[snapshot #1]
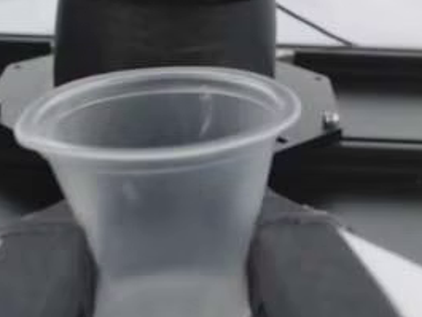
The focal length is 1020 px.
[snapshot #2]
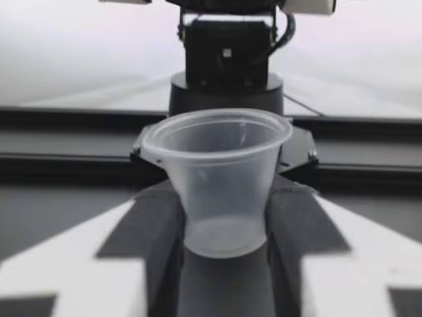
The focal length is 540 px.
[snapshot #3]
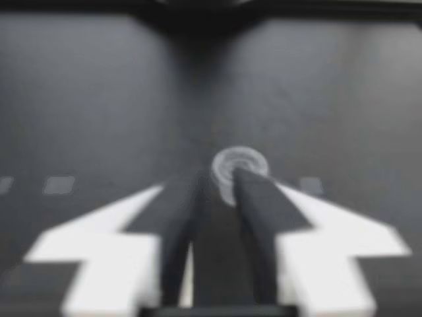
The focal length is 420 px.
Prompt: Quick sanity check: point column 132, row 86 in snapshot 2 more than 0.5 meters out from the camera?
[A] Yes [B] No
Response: [A]

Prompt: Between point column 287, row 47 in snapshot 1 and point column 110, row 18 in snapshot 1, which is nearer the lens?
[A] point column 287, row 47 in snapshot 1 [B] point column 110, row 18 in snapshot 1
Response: [B]

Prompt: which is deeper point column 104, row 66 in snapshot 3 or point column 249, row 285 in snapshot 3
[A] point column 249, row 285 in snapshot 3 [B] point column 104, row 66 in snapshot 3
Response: [B]

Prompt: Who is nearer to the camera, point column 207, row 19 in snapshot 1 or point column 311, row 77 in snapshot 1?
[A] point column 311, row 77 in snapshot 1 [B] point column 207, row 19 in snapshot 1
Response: [B]

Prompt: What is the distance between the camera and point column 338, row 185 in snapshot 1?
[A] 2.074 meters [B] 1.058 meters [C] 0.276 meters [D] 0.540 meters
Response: [D]

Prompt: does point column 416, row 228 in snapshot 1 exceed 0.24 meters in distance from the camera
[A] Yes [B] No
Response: [A]

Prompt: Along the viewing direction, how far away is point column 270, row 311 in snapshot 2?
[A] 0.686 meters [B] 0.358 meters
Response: [B]

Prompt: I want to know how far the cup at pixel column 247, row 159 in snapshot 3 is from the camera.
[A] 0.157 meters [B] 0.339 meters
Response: [B]

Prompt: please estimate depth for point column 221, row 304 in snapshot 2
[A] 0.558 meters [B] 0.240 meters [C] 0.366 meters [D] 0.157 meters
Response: [C]

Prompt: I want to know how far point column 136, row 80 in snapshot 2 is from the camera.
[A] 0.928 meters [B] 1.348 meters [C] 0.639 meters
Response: [A]

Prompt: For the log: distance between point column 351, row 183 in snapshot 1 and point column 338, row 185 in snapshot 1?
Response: 0.008 meters

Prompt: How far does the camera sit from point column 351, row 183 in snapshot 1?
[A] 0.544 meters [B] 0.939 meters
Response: [A]

